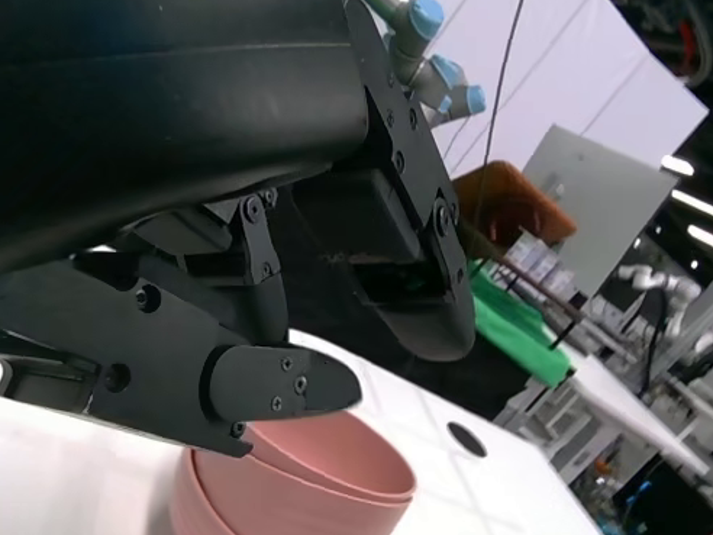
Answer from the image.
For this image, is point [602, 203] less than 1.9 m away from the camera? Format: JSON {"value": true}
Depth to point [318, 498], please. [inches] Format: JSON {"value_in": 9.4}
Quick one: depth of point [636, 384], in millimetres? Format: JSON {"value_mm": 2523}
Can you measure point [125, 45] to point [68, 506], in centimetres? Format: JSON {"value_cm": 27.4}
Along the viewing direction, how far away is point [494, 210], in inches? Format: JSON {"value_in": 47.1}
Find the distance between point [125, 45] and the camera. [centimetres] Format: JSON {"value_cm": 6.6}
